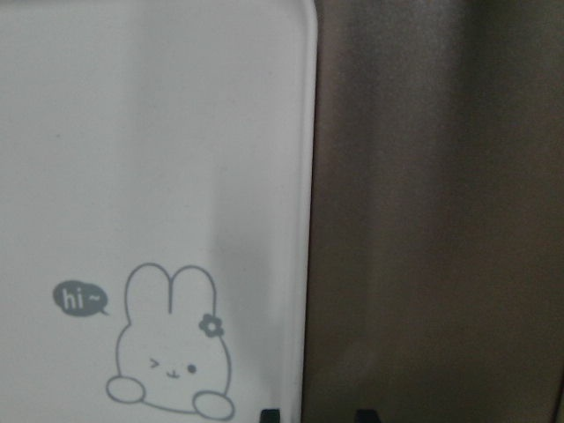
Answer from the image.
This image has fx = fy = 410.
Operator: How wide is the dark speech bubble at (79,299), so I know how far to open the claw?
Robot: 15 mm
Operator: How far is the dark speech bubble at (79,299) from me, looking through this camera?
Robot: 182 mm
